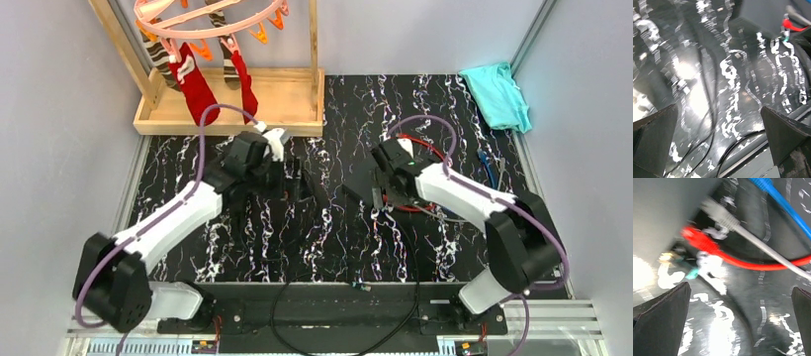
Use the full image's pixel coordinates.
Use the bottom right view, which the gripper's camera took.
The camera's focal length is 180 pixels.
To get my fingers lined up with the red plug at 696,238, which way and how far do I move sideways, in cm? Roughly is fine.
4 cm left, roughly.
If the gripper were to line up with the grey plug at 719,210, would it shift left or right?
I'm going with left.
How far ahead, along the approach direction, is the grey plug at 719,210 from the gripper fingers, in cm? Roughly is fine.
Roughly 5 cm.
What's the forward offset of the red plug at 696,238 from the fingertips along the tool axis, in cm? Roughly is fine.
Roughly 4 cm.
